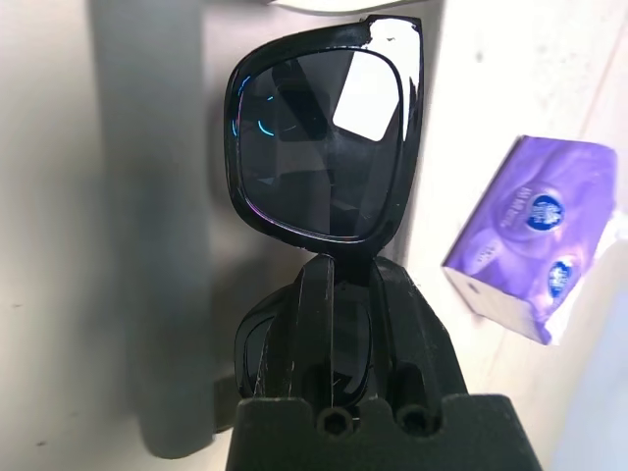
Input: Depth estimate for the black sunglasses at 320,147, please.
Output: 11cm
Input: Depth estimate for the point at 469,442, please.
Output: 6cm
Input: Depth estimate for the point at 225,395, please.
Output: 17cm
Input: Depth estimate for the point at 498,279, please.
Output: 24cm
